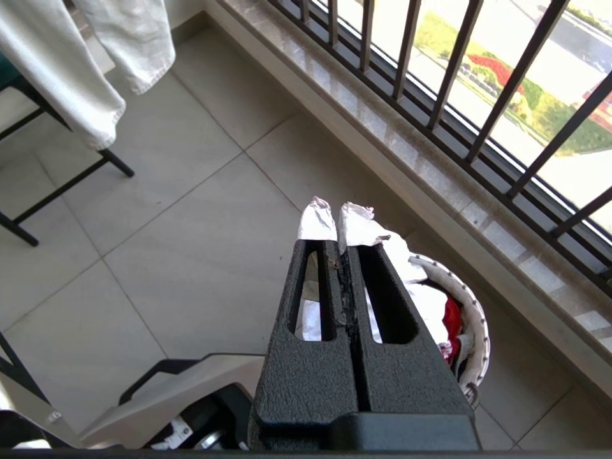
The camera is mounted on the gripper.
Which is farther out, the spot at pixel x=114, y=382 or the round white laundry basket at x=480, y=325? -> spot at pixel x=114, y=382
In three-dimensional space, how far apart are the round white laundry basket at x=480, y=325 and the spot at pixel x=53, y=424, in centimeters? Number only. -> 74.5
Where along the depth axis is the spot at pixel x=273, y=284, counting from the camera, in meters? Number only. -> 1.145
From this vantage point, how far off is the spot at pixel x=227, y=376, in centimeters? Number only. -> 92.4
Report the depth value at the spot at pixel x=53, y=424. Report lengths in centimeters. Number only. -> 35.0
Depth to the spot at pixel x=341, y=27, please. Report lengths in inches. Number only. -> 39.1
